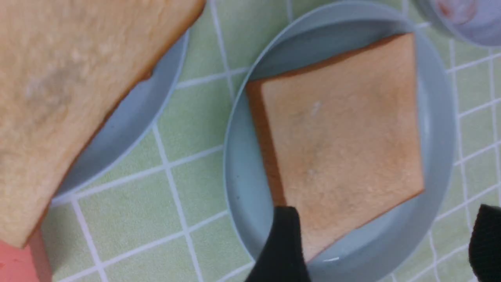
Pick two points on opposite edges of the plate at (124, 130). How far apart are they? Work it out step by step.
Actual span ≈ 8.3 cm
Edges: (78, 189), (186, 50)
Span in the image = sqrt((186 - 78)^2 + (189 - 50)^2) = 176 px
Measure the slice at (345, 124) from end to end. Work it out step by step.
Actual span ≈ 11.3 cm
Edges: (325, 60), (375, 217)
Span in the image = sqrt((375 - 325)^2 + (217 - 60)^2) = 165 px
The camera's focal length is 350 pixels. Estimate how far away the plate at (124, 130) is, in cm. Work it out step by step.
Distance from the camera = focal length * actual span / span in the image = 350 * 8.3 / 176 = 16.5 cm
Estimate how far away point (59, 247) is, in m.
0.18
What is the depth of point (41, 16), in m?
0.12
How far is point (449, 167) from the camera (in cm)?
27.3
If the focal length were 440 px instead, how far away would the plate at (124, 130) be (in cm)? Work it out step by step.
Distance from the camera = focal length * actual span / span in the image = 440 * 8.3 / 176 = 20.8 cm
